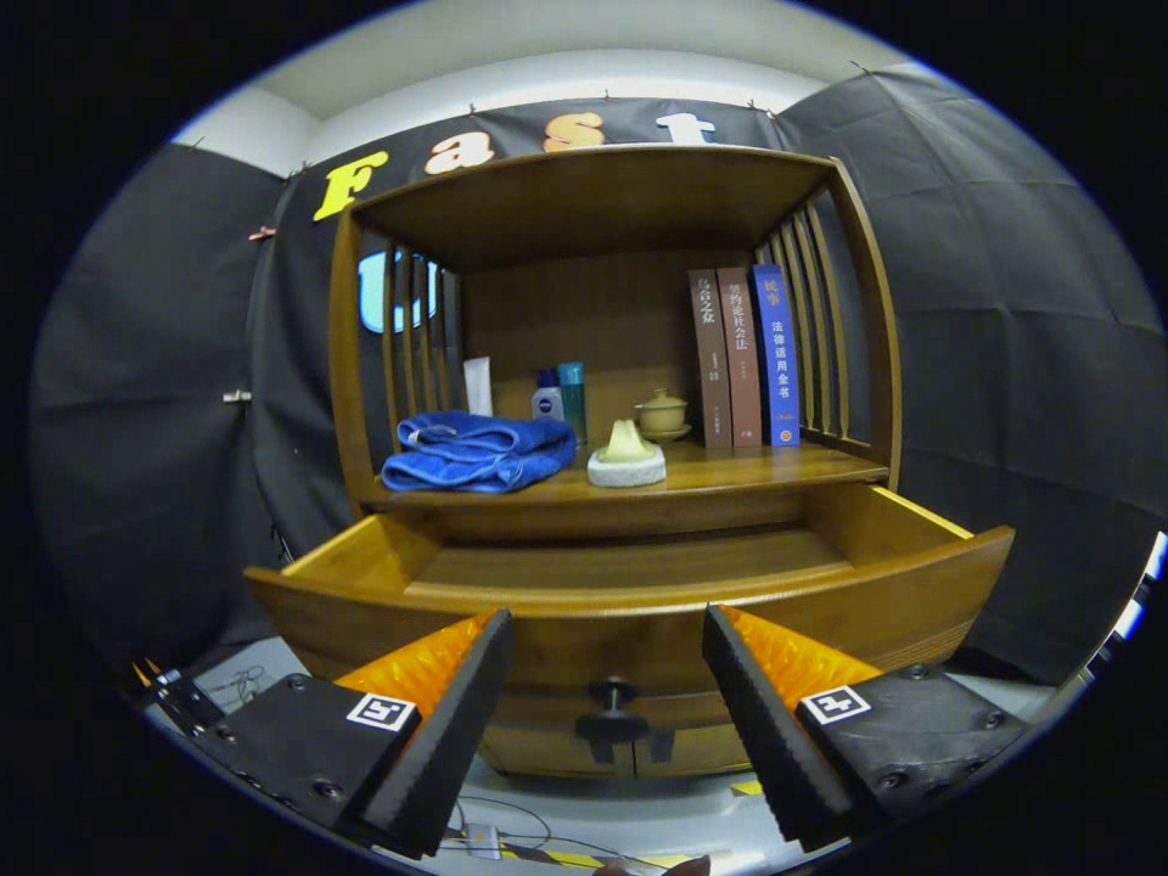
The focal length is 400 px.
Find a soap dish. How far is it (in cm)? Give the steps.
Pixel: (639, 472)
Opposite edges: (587, 469), (664, 466)
Apparent size = √((664 − 587)² + (469 − 466)²) = 77 px
Physical size ≈ 6.9 cm
Distance from the camera = focal length × physical size ÷ apparent size = 400 × 6.9 ÷ 77 = 35.8 cm
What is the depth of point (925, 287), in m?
0.62
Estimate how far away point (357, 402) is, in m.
0.35
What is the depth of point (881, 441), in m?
0.31
